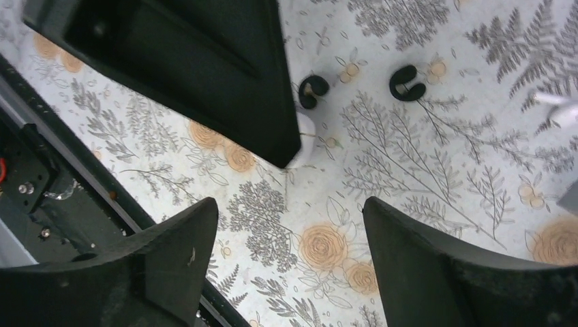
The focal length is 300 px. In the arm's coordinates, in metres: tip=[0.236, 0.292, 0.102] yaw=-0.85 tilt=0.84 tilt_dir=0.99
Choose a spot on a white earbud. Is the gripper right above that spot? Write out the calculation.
White earbud: at (562, 116)
Going straight down, the gripper lands at: (326, 179)
Error right in the image ≈ 0.153 m
Error up in the image ≈ 0.045 m
Image right, in the arm's axes = (cos(yaw), sin(yaw)) = (cos(-0.85), sin(-0.85)) = (0.660, -0.751)
Image up, in the arm's axes = (-sin(yaw), cos(yaw)) = (0.751, 0.660)
Move = error right × image right + error up × image up = 0.153 × (0.660, -0.751) + 0.045 × (0.751, 0.660) = (0.135, -0.085) m
Target = tip + move = (0.236, 0.292) + (0.135, -0.085) = (0.371, 0.207) m
Length of the move = √(0.135² + (-0.085)²) = 0.160 m
Lined up (within 0.02 m)? 0.160 ≥ 0.02, so no
